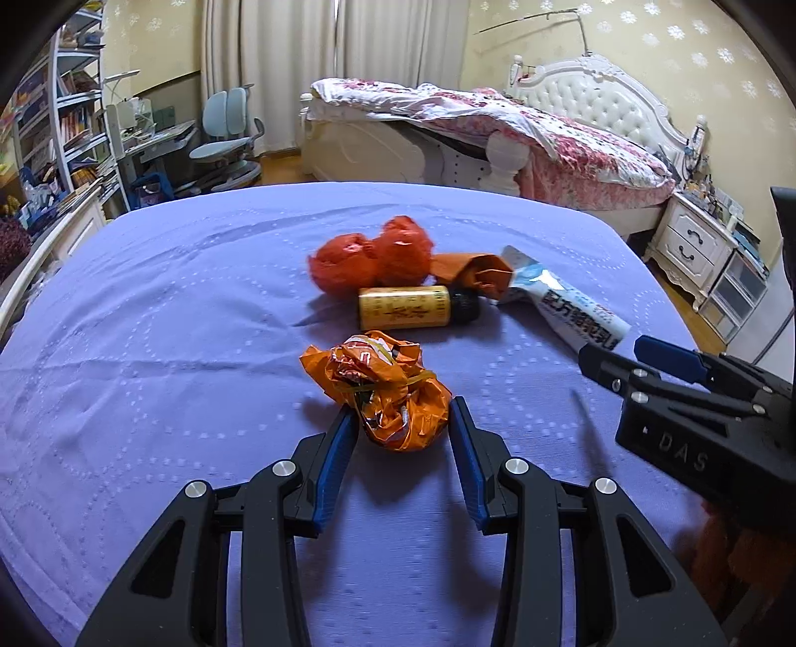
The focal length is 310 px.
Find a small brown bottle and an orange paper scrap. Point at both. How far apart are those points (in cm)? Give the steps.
Small brown bottle: at (385, 308), depth ~ 16.0 cm
Orange paper scrap: at (374, 374), depth ~ 10.6 cm
Difference in the image plane ~ 2.7 cm
Depth difference = 16.0 - 10.6 = 5.4 cm
Straight-line distance = sqrt(difference in the image plane**2 + depth difference**2) = sqrt(2.7**2 + 5.4**2) = 6.0 cm
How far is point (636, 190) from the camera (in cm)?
90.3
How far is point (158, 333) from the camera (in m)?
0.16
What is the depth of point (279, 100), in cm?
187.5
